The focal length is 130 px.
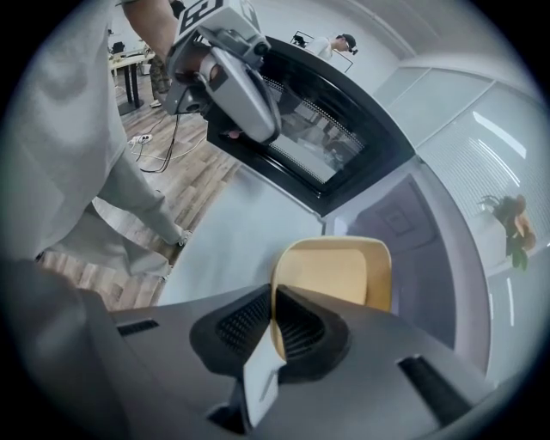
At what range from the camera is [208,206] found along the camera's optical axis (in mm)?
886

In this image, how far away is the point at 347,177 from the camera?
0.733 feet

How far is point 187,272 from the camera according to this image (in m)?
0.165

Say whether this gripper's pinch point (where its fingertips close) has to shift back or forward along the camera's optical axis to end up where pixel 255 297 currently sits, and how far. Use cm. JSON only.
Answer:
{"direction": "back", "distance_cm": 1.8}

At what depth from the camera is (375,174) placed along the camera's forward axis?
186mm

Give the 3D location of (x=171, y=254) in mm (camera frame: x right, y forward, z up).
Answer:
(-650, 656, -212)

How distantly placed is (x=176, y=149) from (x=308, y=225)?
1356 mm

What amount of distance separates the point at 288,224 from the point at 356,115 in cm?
23.1

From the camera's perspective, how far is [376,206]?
232 millimetres

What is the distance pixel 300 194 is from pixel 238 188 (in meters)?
0.139

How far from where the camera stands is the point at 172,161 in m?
0.881

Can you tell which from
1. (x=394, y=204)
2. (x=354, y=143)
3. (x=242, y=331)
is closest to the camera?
(x=242, y=331)

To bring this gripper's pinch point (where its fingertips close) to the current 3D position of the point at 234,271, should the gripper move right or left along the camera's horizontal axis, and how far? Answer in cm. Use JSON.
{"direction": "left", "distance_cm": 6.2}

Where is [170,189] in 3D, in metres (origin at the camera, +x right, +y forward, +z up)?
(-0.797, 0.797, 0.233)

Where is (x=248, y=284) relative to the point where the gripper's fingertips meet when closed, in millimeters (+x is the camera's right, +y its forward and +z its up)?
(-39, 91, -51)

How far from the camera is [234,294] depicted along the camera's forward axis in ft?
0.289

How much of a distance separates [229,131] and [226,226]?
0.151 metres

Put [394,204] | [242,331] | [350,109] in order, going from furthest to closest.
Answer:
1. [394,204]
2. [350,109]
3. [242,331]

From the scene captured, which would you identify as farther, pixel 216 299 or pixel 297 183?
pixel 297 183

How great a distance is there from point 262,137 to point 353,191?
20.7cm

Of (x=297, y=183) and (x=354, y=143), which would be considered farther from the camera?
(x=297, y=183)

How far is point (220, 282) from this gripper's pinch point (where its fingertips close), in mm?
117

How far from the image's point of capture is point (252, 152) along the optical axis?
0.254m

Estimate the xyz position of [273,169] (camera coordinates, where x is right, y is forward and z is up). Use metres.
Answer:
(-0.007, 0.268, 0.110)

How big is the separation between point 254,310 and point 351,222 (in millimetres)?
282

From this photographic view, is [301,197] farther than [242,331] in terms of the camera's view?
Yes

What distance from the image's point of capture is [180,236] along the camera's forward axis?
0.634 metres
